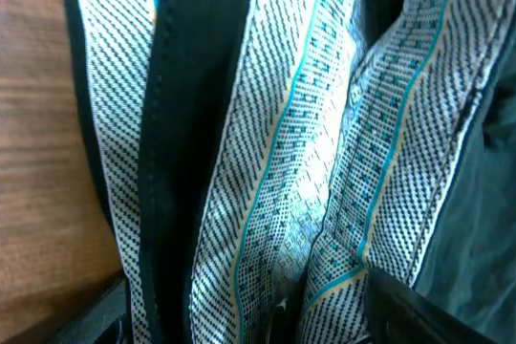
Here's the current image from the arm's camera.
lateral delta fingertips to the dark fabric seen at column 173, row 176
Close to 2.3cm to the left.
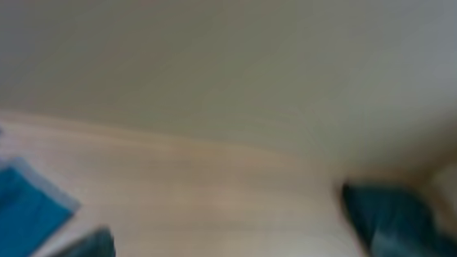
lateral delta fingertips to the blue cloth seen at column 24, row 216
Close to 32.5cm to the left.
